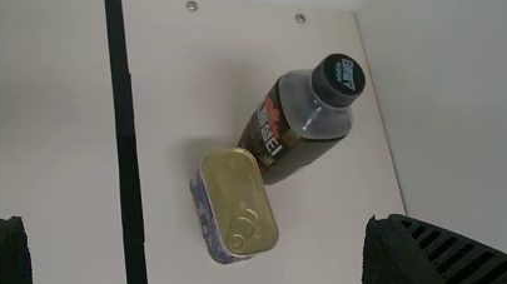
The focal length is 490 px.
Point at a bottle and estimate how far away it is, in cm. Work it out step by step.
Pixel: (302, 118)
Opposite edges: (279, 78), (329, 148)
Span in the image = sqrt((329 - 279)^2 + (148 - 78)^2) = 86 px
Physical span: about 7.3 cm
Distance from the camera = focal length * physical span / span in the image = 490 * 7.3 / 86 = 41.6 cm
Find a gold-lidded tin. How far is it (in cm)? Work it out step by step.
Pixel: (238, 224)
Opposite edges: (215, 152), (248, 258)
Span in the image = sqrt((248 - 215)^2 + (258 - 152)^2) = 111 px
Physical span: about 10.1 cm
Distance from the camera = focal length * physical span / span in the image = 490 * 10.1 / 111 = 44.6 cm
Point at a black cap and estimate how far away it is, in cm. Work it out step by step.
Pixel: (338, 76)
Opposite edges: (320, 63), (355, 97)
Span in the image = sqrt((355 - 320)^2 + (97 - 63)^2) = 49 px
Physical span: about 3.7 cm
Distance from the camera = focal length * physical span / span in the image = 490 * 3.7 / 49 = 37.0 cm
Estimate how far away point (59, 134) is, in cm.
45.7
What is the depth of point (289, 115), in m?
0.403
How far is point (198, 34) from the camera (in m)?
0.551
